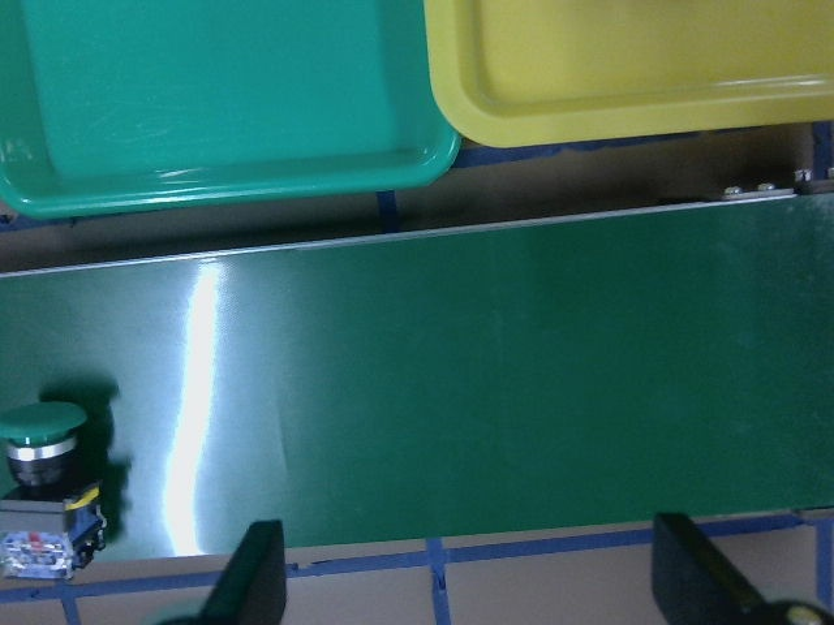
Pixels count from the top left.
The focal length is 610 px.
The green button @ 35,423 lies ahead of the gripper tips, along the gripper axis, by 11.6 centimetres.
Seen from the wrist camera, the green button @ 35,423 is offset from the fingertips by 18.8 centimetres to the left.
